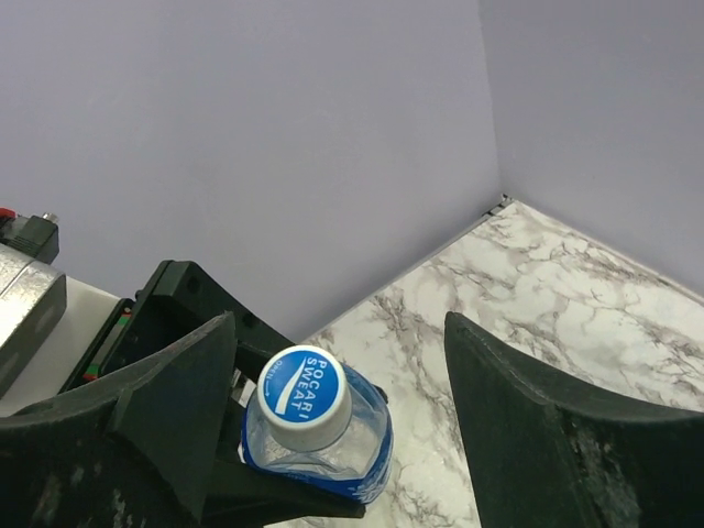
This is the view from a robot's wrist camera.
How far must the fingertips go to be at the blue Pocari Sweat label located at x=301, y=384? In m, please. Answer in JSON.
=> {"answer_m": 0.024}
